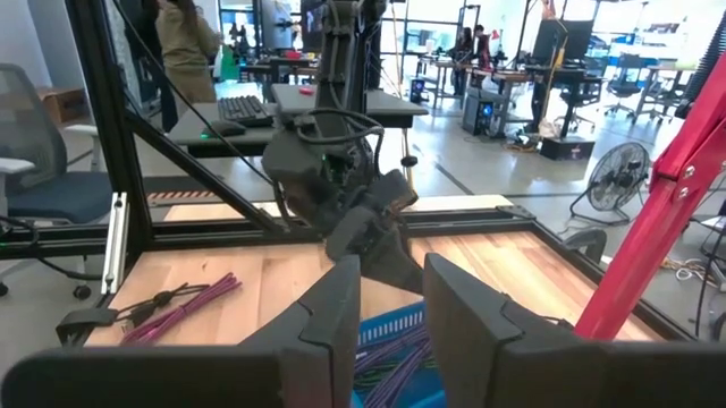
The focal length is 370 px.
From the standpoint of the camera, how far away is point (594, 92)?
4577mm

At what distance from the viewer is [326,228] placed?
41.0cm

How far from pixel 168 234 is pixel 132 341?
0.262 meters

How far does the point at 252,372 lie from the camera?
0.115 feet

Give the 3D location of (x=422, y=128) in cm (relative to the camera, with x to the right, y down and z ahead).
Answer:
(89.5, -111.2, 528.1)

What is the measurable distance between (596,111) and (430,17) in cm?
256.9

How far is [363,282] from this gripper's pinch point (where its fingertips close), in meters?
0.477

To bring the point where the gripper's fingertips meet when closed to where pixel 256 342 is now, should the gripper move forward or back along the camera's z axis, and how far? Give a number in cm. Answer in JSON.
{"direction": "back", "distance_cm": 5.1}

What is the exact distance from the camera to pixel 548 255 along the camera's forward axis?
678 mm

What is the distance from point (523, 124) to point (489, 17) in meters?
1.444

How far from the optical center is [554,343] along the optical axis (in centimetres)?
5.9

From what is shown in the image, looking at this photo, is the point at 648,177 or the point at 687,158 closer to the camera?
the point at 687,158

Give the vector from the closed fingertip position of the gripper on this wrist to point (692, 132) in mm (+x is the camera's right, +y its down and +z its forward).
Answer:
(165, -58, 84)

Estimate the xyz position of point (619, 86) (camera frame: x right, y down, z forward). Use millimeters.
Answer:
(3246, -1494, 4562)

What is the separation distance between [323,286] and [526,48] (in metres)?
5.302

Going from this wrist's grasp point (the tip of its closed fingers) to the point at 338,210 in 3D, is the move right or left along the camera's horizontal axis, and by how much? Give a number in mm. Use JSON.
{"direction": "left", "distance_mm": 34}

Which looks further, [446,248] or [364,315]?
[446,248]

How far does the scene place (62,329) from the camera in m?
0.457

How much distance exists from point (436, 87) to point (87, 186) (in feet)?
14.755

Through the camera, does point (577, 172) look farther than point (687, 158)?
Yes

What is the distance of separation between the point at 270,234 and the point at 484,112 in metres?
4.910

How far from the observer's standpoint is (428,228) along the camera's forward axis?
2.362ft

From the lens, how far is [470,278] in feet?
0.288

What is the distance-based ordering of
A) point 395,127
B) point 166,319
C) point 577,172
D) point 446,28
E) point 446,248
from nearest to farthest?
point 166,319 < point 446,248 < point 395,127 < point 577,172 < point 446,28

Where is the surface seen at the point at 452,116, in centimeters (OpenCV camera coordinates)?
(143.4, -140.5, 574.1)

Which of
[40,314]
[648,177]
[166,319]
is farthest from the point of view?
[648,177]

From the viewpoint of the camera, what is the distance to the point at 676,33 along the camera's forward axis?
4.149m
